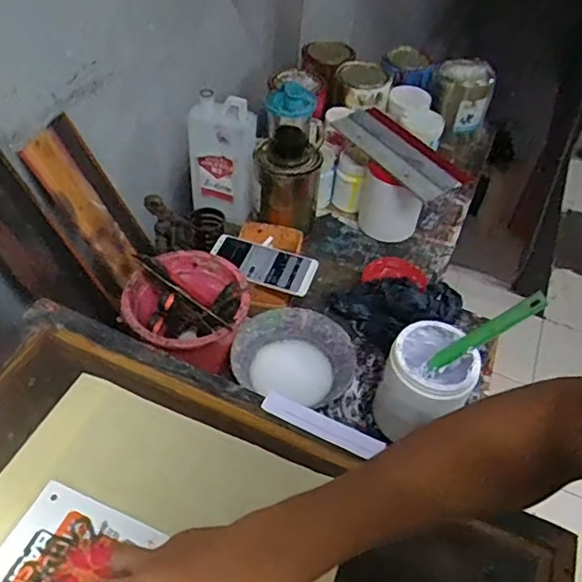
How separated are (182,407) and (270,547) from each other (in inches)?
8.54

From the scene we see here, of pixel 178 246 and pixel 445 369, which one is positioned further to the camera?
pixel 178 246

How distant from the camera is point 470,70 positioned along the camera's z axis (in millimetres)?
1014

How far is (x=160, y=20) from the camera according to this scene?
0.934 m

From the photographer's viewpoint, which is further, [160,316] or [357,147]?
[357,147]

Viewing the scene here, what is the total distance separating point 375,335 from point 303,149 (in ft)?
1.019

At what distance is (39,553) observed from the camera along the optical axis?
45.4 cm

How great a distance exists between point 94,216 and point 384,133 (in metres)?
0.464

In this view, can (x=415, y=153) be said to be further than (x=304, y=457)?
Yes

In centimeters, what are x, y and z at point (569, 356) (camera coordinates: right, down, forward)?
(89.5, 21.0, 180.1)

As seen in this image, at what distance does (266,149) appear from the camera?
2.846 feet

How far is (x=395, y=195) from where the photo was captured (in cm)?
88.3

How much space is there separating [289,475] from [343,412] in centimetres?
22.7

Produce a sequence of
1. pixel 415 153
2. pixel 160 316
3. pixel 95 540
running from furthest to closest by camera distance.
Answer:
1. pixel 415 153
2. pixel 160 316
3. pixel 95 540

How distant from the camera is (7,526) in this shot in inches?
18.79

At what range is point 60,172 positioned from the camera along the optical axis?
700 millimetres

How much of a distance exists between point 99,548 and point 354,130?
0.692 meters

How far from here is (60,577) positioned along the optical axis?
1.458 ft

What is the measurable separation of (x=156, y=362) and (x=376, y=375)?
12.65 inches

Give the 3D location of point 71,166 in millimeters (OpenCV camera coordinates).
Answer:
(-280, -159, 716)

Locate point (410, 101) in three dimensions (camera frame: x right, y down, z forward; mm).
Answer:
(221, -351, 1039)

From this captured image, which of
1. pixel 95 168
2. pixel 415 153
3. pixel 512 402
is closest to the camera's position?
pixel 512 402

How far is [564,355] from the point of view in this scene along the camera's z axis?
1.798m
